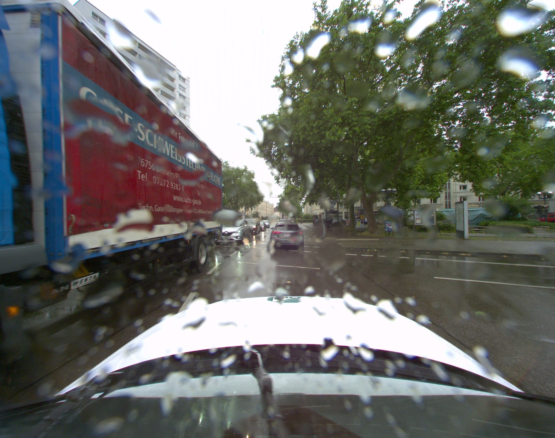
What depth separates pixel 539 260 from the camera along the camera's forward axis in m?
8.44

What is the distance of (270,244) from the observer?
10194 millimetres

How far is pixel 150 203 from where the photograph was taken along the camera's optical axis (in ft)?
11.7

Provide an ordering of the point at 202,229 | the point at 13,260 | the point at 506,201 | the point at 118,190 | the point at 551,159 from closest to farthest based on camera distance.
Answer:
the point at 13,260, the point at 118,190, the point at 202,229, the point at 506,201, the point at 551,159

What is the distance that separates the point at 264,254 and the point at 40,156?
8.28 m

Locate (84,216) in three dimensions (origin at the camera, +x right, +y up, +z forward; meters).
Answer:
(-2.20, 0.02, 2.32)

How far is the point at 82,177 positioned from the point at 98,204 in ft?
1.09

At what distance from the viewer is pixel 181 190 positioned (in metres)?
4.72

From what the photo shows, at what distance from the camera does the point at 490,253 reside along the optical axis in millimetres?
9011

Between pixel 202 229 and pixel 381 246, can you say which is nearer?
pixel 202 229

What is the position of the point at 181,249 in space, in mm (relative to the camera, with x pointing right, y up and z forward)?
(-2700, -852, 5633)

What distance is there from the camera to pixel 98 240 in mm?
2518

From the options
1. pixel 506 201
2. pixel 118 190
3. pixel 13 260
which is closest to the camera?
pixel 13 260

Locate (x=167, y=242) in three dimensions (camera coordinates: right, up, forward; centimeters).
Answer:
(-219, -47, 399)

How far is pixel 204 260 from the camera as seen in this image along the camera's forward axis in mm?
6563

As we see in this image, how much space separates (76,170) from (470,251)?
1307 cm

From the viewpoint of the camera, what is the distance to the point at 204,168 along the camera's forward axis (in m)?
6.35

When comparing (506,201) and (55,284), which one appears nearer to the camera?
(55,284)

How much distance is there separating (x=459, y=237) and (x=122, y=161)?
17.5m

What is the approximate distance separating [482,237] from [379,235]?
21.8 ft

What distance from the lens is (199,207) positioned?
5795 mm

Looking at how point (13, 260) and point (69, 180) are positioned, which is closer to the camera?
point (13, 260)

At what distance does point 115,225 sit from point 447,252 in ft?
39.9
